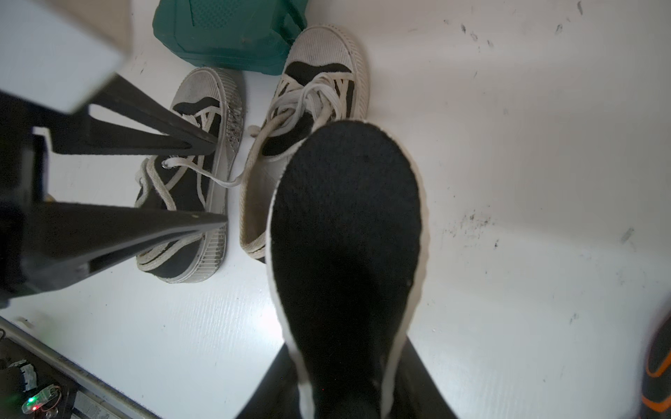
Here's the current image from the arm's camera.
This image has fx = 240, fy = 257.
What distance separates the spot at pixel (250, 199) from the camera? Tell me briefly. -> It's 21.3 centimetres away.
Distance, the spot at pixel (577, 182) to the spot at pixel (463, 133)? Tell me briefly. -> Just about 10.1 centimetres.
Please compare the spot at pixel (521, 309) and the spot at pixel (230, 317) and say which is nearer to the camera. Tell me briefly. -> Going with the spot at pixel (521, 309).
